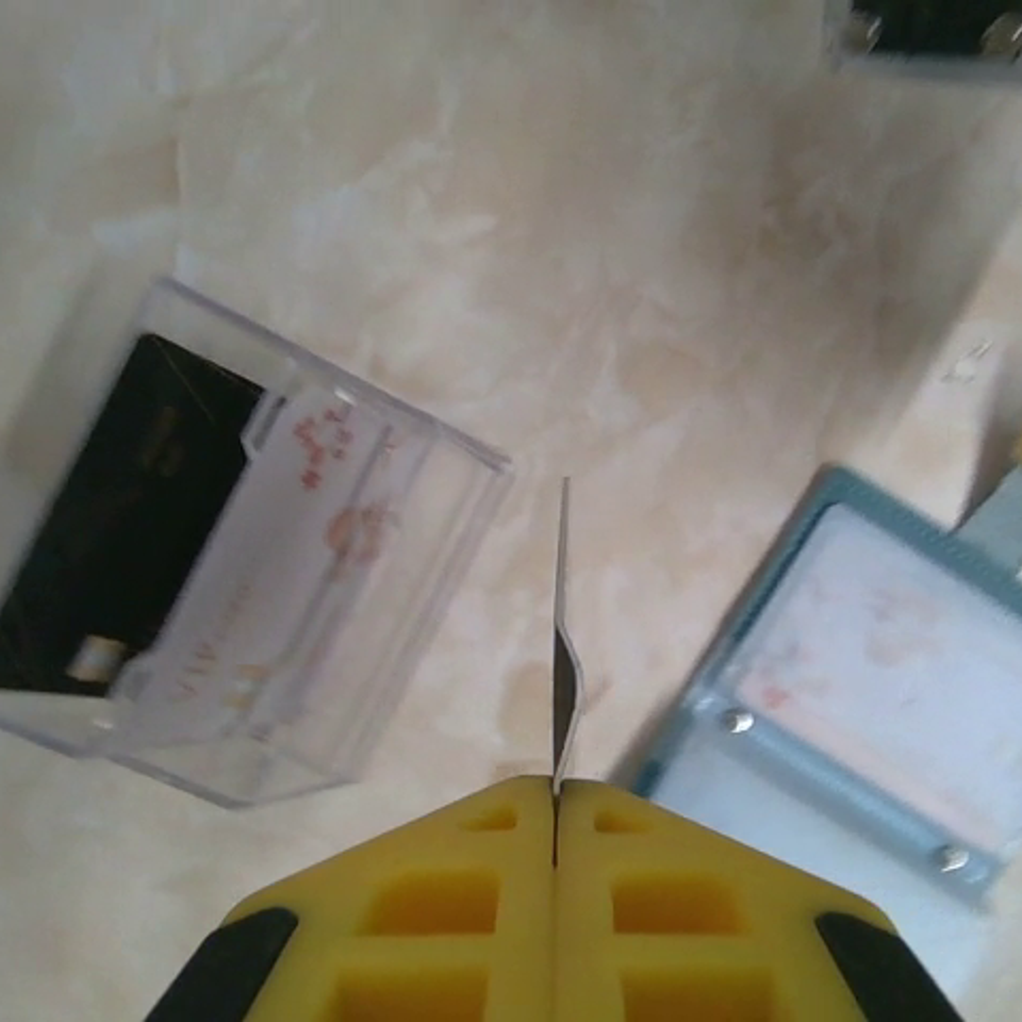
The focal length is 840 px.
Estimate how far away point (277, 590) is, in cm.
20.7
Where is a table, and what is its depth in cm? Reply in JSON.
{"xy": [586, 256], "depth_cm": 23.9}
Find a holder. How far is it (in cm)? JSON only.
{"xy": [886, 682], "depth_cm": 23.1}
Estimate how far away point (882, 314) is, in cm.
24.0
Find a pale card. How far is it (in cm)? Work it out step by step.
Position in the image: (320, 522)
Edge pixels: (190, 740), (358, 408)
Span in the image = sqrt((358 - 190)^2 + (740 - 408)^2) = 372 px
Real span ≈ 9.0 cm
Depth = focal length * real span / span in the image = 840 * 9.0 / 372 = 20.3 cm
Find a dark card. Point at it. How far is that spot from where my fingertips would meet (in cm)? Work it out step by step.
Where the fingertips would meet: at (557, 823), depth ≈ 9.4 cm
Dark card: at (96, 512), depth ≈ 18.3 cm
Forward = object depth - fingertip depth = 18.3 - 9.4 = 8.9 cm
Right of the fingertips ≈ -10.0 cm
Down from the fingertips ≈ -3.6 cm
Straight-line distance = sqrt(forward^2 + right^2 + down^2) = sqrt(8.9^2 + (-10.0)^2 + (-3.6)^2) = 13.9 cm
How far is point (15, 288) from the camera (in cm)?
23.8
